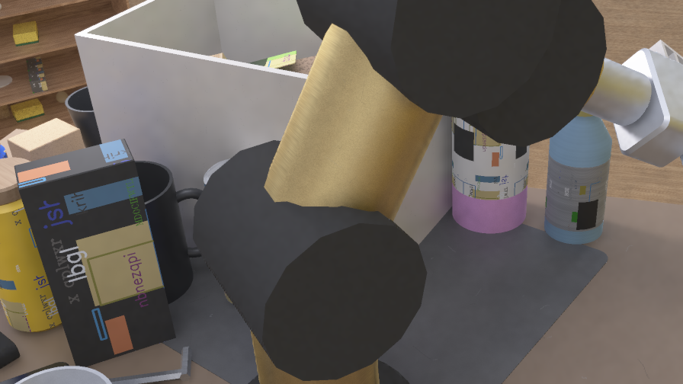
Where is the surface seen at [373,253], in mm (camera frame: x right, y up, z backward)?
(19, -35, -481)

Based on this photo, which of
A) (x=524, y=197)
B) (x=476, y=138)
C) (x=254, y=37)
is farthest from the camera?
(x=254, y=37)

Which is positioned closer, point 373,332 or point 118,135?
point 373,332

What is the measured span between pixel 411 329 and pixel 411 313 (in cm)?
22.0

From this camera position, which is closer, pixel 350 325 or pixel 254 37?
pixel 350 325

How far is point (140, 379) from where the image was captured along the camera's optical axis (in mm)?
696

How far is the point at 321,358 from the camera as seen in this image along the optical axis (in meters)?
0.499

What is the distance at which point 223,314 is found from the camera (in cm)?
77.0

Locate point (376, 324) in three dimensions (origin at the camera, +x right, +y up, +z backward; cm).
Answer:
(2.1, -8.0, -50.8)

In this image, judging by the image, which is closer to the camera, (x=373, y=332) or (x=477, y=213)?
(x=373, y=332)

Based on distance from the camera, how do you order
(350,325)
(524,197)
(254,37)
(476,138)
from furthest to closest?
(254,37) > (524,197) > (476,138) > (350,325)

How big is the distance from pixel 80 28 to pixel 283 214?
245.0cm

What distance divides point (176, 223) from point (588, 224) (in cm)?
39.0

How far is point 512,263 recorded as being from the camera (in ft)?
2.633

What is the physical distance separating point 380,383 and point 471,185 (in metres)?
0.263

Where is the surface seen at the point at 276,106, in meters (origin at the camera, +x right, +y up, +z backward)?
(-0.054, 0.071, -0.697)

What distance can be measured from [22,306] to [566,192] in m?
0.508

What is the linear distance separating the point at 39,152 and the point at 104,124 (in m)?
0.151

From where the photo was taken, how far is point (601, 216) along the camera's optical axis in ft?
2.675

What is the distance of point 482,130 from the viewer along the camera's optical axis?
55.8cm

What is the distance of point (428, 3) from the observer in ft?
1.385

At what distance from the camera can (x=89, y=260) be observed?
2.216 feet

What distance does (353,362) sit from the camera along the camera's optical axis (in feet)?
1.685
